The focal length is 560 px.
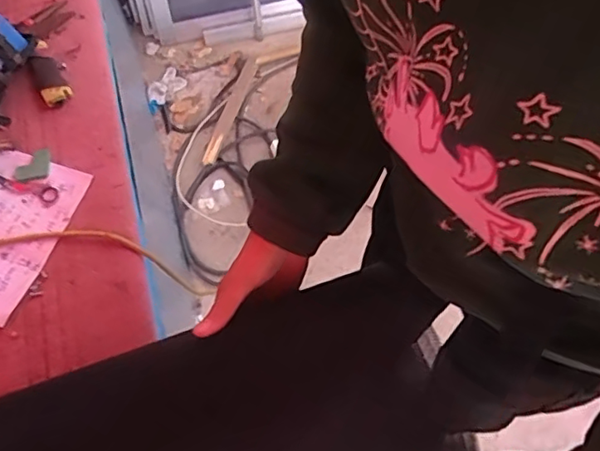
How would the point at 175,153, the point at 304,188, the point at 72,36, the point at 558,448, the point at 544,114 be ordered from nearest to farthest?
the point at 544,114 < the point at 304,188 < the point at 72,36 < the point at 558,448 < the point at 175,153

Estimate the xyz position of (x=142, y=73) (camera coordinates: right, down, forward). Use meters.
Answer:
(-0.501, -0.480, 1.704)

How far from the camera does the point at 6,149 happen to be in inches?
28.82

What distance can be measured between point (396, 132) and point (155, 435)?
0.371 metres

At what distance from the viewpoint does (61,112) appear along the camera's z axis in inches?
30.12

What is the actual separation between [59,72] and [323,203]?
0.510 metres

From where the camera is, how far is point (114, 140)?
2.448 ft

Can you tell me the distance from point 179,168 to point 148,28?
0.515 meters

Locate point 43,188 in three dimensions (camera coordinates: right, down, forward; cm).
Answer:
(-33.8, -5.0, 71.5)

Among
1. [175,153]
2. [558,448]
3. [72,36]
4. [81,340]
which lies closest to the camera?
[81,340]

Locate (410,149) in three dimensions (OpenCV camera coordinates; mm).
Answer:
(57, -41, 303)

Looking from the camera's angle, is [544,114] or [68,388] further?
[68,388]

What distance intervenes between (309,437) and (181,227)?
99.6 cm

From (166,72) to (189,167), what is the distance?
0.339m

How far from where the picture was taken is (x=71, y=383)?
52.1 centimetres

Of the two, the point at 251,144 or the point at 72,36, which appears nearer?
the point at 72,36

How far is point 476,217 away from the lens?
0.274 meters

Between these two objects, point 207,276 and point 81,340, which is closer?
point 81,340

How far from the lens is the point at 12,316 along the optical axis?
2.105 feet

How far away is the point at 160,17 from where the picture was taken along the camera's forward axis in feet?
5.548

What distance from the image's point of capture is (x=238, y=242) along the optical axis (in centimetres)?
145.8

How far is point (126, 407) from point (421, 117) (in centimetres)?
40.0

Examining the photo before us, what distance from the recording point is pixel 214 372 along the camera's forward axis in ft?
1.792
